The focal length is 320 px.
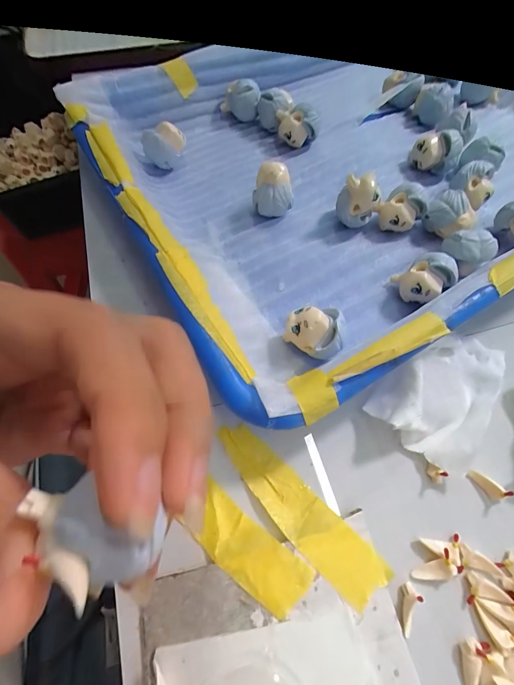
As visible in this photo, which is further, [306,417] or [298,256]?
[298,256]

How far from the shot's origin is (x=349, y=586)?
12.0cm

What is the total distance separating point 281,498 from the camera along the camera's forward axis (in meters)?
0.135

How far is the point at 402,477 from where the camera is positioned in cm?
13.9

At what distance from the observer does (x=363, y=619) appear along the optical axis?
11.6cm

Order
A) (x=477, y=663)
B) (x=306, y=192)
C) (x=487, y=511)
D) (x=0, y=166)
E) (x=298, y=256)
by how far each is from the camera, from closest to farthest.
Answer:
(x=477, y=663) → (x=487, y=511) → (x=298, y=256) → (x=306, y=192) → (x=0, y=166)

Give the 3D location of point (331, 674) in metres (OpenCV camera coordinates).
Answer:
(0.025, 0.111, 0.107)

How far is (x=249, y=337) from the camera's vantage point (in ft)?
0.503

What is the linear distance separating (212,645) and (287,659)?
2.6 cm

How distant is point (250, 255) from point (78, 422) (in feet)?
0.401

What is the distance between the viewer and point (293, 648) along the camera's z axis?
110 mm

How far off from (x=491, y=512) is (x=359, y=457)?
5.7 cm

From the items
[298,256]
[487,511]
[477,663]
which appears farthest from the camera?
[298,256]

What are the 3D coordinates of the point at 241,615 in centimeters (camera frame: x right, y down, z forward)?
(-0.6, 9.8, 11.6)

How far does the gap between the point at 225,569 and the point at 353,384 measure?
8.5 cm

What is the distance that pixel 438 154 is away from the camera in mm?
200

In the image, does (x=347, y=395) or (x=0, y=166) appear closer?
(x=347, y=395)

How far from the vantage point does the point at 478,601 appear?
120mm

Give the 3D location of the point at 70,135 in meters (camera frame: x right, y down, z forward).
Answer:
(-0.274, -0.304, 0.470)

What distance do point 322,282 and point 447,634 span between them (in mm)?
155

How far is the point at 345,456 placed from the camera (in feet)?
0.469

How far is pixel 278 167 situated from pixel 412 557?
19.7 cm

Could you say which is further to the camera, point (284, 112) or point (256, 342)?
point (284, 112)
